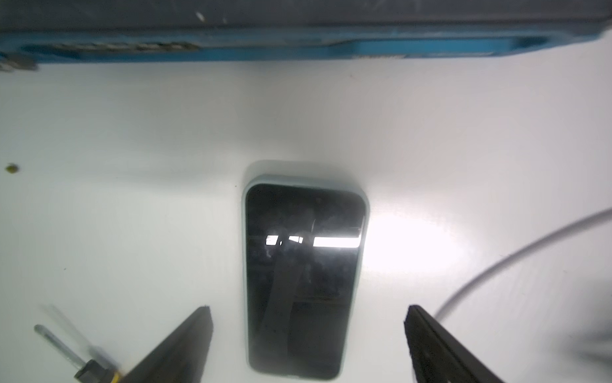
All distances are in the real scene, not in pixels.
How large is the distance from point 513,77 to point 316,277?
14.8 cm

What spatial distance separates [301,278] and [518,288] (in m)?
0.147

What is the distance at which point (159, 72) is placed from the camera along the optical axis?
0.389 ft

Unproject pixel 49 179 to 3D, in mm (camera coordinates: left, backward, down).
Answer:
(163, -142, -7)

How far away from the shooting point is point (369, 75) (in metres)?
0.114

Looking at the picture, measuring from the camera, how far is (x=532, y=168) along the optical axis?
0.124 m

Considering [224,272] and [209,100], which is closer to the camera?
[209,100]

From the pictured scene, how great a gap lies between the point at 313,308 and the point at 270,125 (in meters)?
0.115

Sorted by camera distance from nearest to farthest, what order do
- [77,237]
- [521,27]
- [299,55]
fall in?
[521,27] < [299,55] < [77,237]

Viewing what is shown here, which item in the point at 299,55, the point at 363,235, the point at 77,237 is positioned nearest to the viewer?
the point at 299,55

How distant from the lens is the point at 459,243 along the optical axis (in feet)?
0.462

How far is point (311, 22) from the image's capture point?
0.233 ft

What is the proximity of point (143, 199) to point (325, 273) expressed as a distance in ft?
0.409

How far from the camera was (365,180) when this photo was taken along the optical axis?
0.132 metres

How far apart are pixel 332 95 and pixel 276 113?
32 millimetres

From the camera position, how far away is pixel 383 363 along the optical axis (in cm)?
17.7

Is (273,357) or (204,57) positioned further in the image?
(273,357)

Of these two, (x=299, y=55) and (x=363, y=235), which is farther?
(x=363, y=235)

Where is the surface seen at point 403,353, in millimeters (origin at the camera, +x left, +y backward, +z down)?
(-76, -172, 117)

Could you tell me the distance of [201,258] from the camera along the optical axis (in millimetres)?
155

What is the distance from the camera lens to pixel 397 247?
0.473 feet

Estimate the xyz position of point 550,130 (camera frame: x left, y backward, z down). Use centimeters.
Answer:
(-13.2, -11.7, -3.1)

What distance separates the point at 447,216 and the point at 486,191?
0.025 meters
